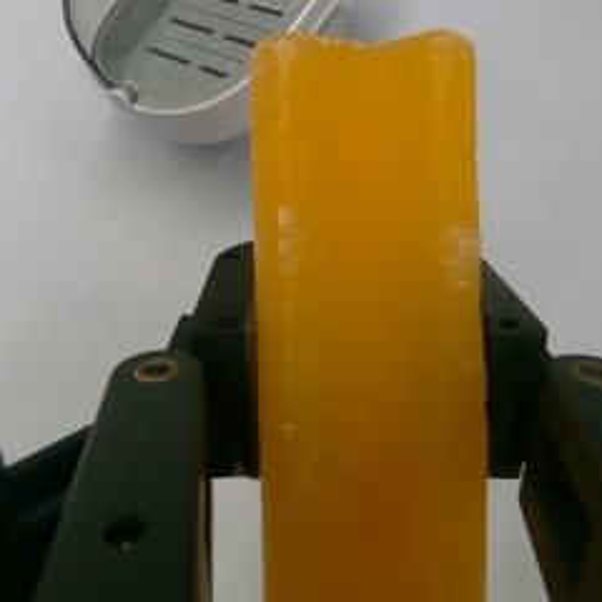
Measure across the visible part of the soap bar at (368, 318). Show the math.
Physical size ~ 3.3 cm
Opposite edges: (258, 321), (481, 315)
Apparent size = sqrt((481 - 258)**2 + (321 - 315)**2) = 223 px
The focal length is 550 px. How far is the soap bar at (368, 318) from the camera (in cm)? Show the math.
Depth = focal length * physical size / apparent size = 550 * 3.3 / 223 = 8.1 cm
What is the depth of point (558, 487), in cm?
7.3
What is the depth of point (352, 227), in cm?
7.9
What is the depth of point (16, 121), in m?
0.250
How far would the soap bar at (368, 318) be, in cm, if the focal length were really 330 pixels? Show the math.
Depth = focal length * physical size / apparent size = 330 * 3.3 / 223 = 4.9 cm
